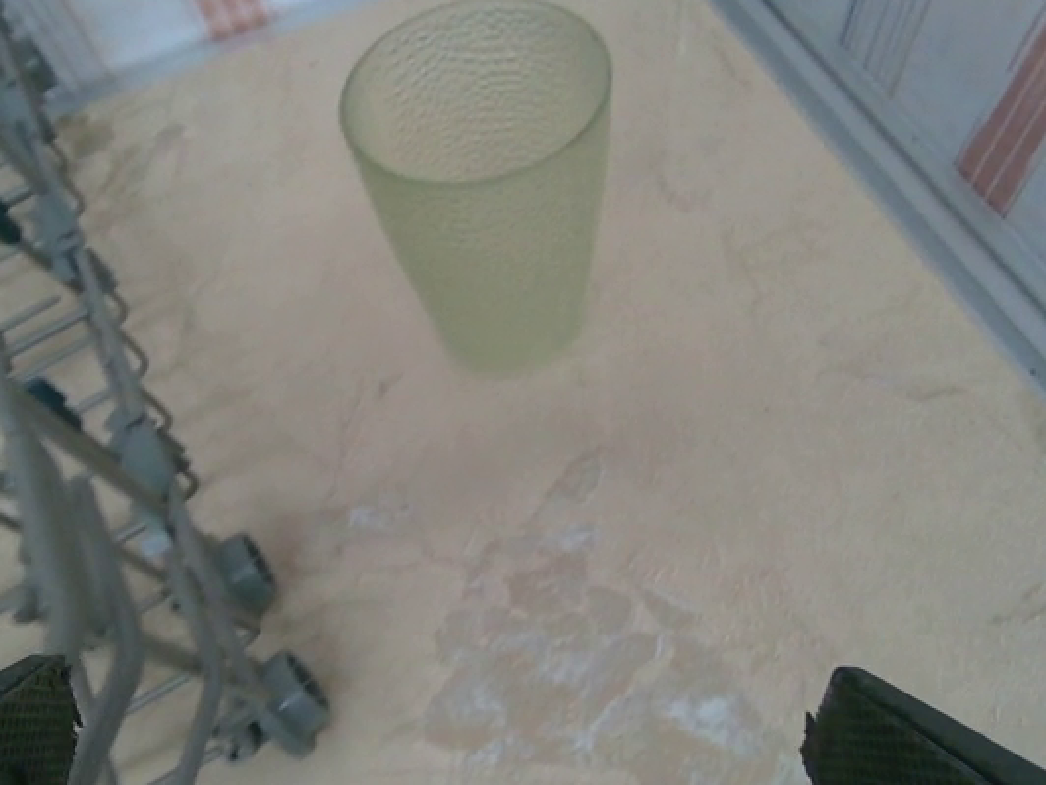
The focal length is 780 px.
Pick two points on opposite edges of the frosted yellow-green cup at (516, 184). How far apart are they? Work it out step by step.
Actual span: about 7.1 cm
Opposite edges: (364, 184), (602, 184)
Span in pixels = 602 - 364 = 238 px
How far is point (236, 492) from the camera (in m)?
0.307
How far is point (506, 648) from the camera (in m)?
0.262
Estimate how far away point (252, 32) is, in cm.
46.7
